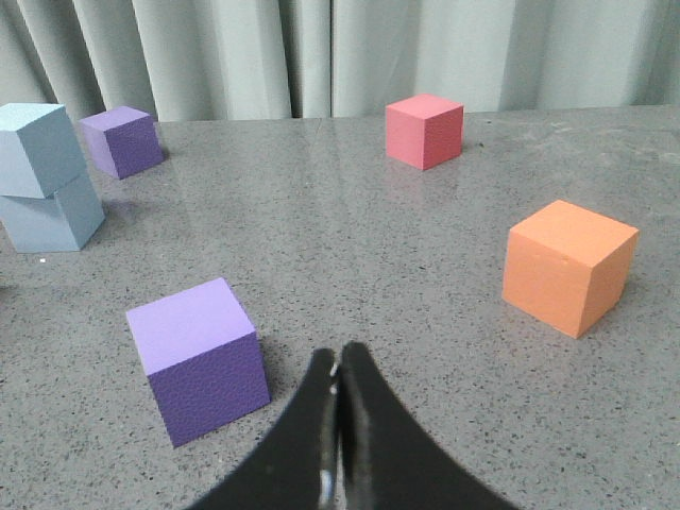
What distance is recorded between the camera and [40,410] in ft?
1.09

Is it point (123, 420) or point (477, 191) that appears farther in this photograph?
point (477, 191)

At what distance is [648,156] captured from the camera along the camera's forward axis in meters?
0.57

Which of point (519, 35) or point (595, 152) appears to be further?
point (519, 35)

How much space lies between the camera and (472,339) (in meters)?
0.36

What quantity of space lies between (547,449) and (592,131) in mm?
475

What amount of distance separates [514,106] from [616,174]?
22.6 centimetres

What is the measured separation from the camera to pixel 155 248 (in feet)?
1.58

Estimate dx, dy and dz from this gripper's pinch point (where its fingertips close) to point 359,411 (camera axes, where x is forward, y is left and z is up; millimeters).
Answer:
(-30, -1, 4)

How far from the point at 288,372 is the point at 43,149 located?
0.922ft

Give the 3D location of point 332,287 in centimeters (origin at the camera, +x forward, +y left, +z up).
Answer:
(41.7, 0.4, -3.6)

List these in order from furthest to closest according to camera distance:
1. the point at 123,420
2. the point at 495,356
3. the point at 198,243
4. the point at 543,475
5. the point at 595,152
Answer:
the point at 595,152, the point at 198,243, the point at 495,356, the point at 123,420, the point at 543,475

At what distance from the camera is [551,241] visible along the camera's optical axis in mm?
344

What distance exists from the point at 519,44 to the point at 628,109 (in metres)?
0.17

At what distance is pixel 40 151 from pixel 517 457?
1.371ft

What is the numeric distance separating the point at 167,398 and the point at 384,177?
14.04 inches

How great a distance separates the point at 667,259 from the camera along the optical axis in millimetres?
421

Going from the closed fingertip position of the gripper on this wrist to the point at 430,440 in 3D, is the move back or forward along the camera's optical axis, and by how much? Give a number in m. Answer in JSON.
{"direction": "back", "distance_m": 0.039}

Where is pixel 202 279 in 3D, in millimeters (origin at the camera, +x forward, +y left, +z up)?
(436, 112, -31)

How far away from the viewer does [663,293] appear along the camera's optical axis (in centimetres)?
38.7

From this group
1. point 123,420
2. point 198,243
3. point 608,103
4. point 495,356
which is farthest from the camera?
point 608,103

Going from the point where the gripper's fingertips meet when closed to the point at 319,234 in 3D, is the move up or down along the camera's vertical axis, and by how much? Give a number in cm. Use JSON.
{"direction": "up", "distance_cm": 4.0}

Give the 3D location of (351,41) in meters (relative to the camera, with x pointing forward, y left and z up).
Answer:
(0.680, -0.019, 0.260)

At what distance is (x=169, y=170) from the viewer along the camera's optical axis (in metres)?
0.62

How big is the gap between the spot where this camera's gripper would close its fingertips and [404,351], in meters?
0.24

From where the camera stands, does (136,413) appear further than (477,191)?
No

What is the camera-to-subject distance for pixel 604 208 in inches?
19.32
